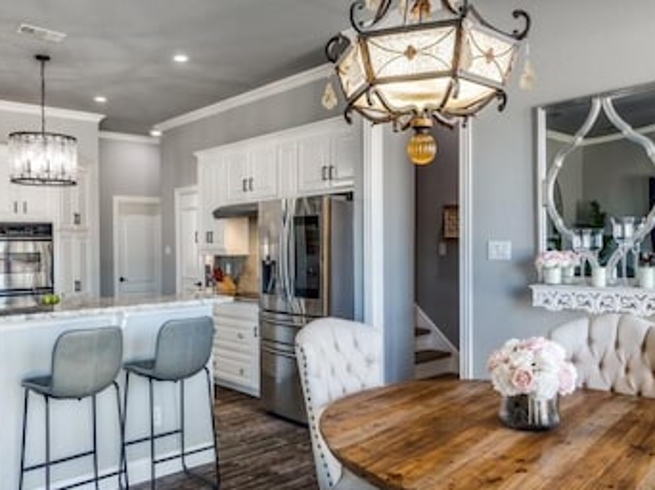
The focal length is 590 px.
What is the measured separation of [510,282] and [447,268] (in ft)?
9.02

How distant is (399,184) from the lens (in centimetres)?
473

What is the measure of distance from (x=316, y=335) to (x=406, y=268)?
7.92ft

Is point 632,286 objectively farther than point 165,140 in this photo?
No

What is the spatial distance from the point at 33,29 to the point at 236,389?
3.52 metres

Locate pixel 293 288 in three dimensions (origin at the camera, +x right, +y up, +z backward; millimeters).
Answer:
(-286, -350, -4797)

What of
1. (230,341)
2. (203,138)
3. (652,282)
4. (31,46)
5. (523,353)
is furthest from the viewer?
(203,138)

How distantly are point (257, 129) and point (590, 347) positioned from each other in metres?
4.08

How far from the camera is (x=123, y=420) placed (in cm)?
326

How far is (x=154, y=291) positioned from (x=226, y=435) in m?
4.10

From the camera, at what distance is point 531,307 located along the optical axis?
11.5 feet

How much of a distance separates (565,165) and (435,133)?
8.87ft

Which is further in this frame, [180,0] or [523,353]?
[180,0]

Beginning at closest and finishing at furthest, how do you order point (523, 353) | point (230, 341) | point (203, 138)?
point (523, 353) < point (230, 341) < point (203, 138)

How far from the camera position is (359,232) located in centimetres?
461

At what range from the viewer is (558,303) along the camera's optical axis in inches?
129

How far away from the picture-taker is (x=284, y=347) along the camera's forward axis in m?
4.83

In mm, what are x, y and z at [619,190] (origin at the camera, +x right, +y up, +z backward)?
(1510, 285, -3224)

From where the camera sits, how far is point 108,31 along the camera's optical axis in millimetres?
4281

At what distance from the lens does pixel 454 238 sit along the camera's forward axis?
20.5 ft

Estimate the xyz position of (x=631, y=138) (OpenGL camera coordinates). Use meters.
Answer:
(1.54, 0.54, -3.16)

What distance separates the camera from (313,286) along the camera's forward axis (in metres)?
4.67
